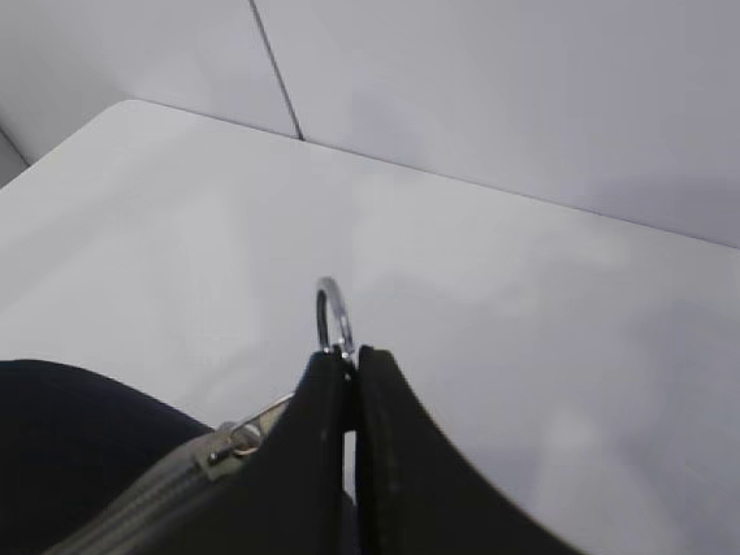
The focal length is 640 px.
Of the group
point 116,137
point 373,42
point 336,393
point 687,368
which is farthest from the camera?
point 116,137

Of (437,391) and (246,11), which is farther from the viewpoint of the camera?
(246,11)

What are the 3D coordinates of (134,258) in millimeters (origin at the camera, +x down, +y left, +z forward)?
(-16, 194, 524)

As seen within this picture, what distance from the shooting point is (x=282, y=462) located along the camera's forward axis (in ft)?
0.263

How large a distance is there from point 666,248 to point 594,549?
0.619 feet

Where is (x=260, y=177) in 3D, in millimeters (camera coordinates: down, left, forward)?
(-88, 96, 553)

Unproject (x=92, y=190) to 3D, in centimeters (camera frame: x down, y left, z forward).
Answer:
(-8.4, 26.6, 60.7)

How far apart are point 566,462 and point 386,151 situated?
0.932 ft

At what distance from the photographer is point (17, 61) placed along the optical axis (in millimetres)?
825

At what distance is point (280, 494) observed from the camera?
2.89 inches

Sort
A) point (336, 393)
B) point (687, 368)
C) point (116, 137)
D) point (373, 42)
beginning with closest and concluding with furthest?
point (336, 393), point (687, 368), point (373, 42), point (116, 137)

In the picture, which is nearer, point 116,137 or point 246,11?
point 246,11

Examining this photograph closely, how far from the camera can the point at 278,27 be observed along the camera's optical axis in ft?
1.558

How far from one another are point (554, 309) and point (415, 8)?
202mm

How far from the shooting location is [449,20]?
379 millimetres

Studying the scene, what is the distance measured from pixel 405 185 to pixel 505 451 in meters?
0.232

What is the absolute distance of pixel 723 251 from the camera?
15.12 inches

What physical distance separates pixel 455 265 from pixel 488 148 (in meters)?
0.086

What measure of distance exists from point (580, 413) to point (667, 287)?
0.098m

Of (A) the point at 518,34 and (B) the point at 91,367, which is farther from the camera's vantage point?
(B) the point at 91,367

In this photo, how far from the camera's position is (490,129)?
428 millimetres

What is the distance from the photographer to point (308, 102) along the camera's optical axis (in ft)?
1.728

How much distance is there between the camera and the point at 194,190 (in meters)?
0.565
